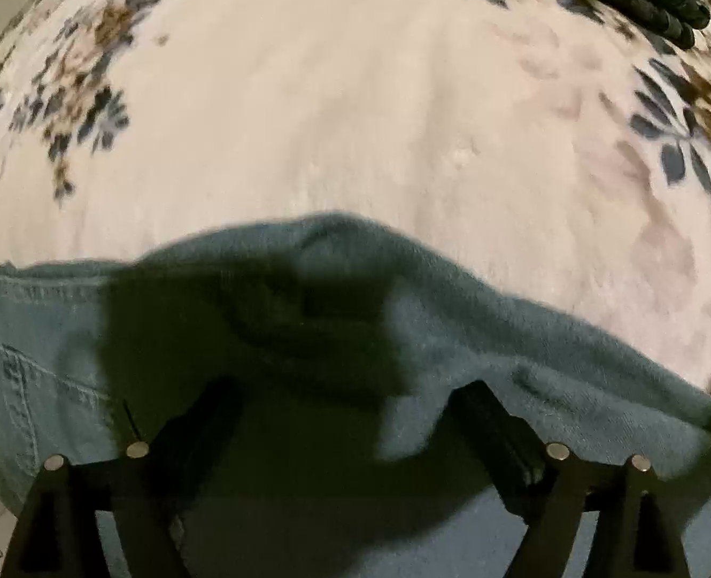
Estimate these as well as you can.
Guess how far the cream blanket near <341, 115> is from the lens. Measure in mm.
about 146 mm
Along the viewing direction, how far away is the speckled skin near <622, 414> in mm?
No speckled skin in view, so I can't say.
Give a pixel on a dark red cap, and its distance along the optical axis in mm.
This photo doesn't show any dark red cap.
What's the camera's distance to the spot at pixel <496, 269> in mm?
about 142 mm
